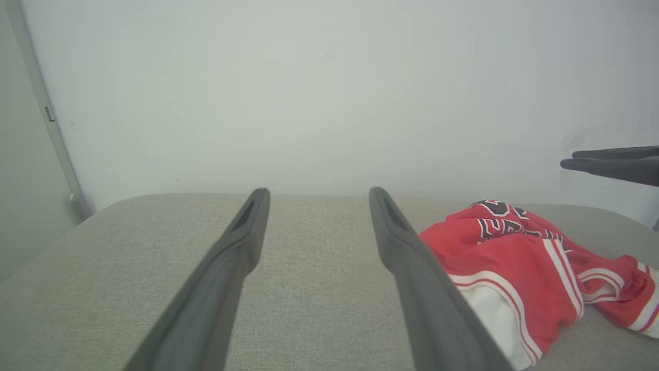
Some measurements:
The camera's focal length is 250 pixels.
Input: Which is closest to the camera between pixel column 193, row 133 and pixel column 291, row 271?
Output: pixel column 291, row 271
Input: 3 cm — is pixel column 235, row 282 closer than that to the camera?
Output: Nope
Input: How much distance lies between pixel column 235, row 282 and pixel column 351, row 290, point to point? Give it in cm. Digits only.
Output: 23.5
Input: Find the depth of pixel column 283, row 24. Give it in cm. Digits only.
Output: 53.8
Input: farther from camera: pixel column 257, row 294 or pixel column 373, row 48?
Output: pixel column 373, row 48
